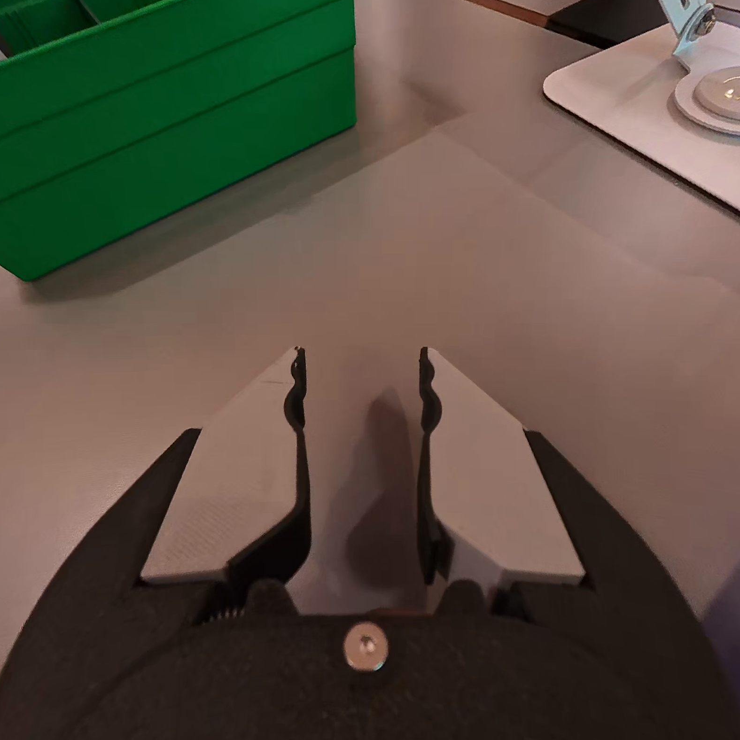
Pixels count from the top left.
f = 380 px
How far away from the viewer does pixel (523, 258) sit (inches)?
Depth: 8.7 inches.
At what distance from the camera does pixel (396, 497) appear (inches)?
It's about 6.3 inches away.
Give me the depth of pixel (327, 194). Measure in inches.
It's 10.6 inches away.
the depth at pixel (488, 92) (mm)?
315 millimetres or so.
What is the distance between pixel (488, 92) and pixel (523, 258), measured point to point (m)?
Estimated: 0.183 metres.
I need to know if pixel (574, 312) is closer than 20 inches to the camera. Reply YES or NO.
YES
